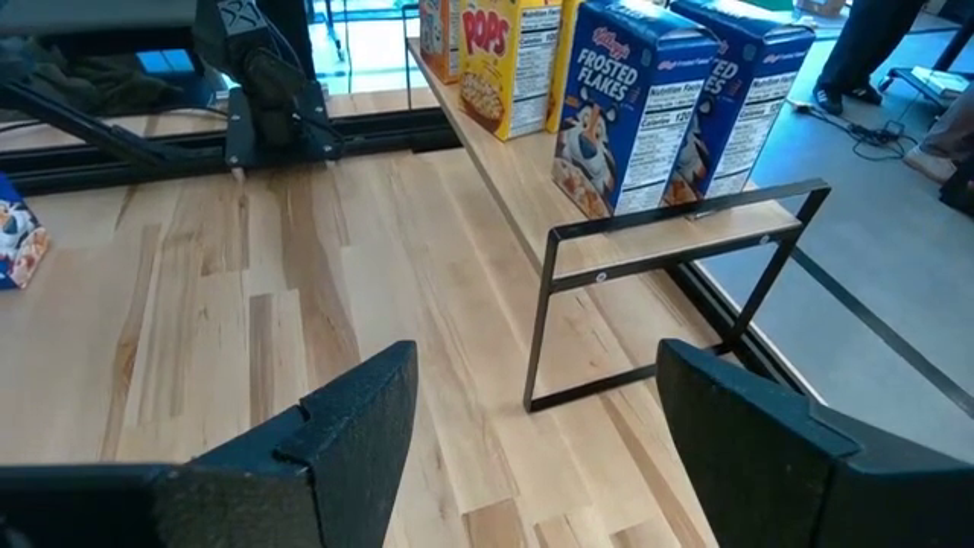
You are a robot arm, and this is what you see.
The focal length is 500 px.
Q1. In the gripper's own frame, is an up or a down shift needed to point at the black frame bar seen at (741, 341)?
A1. Down

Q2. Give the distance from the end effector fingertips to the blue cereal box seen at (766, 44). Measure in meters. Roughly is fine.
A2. 0.24 m

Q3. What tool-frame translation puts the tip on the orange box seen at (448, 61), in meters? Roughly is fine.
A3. Left by 0.06 m, up by 0.08 m, forward by 0.40 m

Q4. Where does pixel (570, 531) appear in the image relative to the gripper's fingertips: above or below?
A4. Below

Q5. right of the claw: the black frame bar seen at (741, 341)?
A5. Yes

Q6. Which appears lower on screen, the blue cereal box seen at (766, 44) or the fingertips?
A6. The fingertips

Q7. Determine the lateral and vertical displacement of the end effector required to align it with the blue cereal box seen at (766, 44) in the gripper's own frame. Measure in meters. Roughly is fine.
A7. Right by 0.13 m, up by 0.08 m

